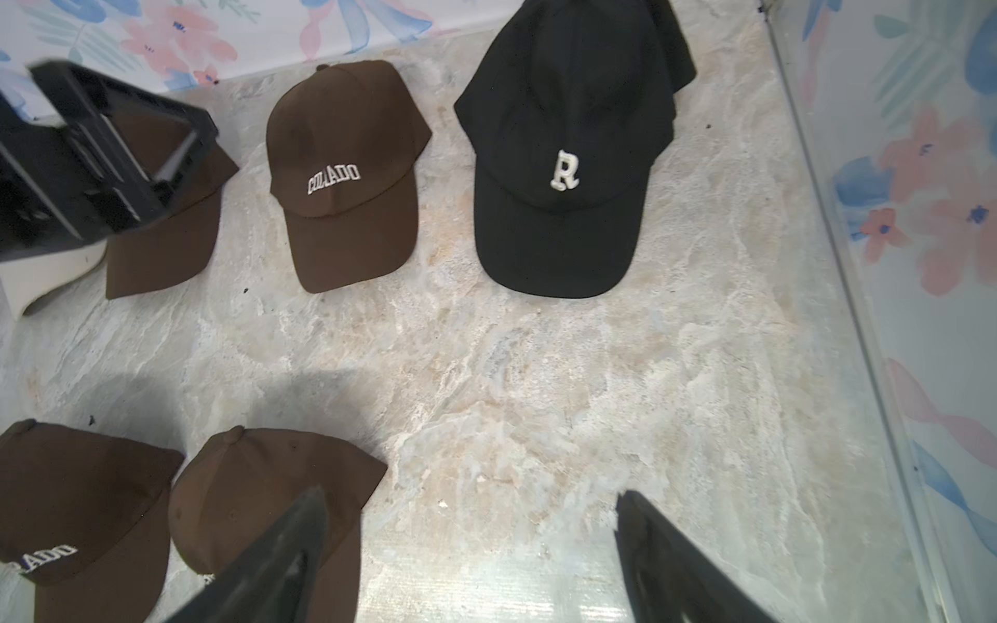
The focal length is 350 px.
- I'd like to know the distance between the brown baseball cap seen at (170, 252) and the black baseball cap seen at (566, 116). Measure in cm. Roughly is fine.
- 47 cm
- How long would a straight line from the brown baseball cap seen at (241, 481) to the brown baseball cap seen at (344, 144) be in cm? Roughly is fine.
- 32 cm
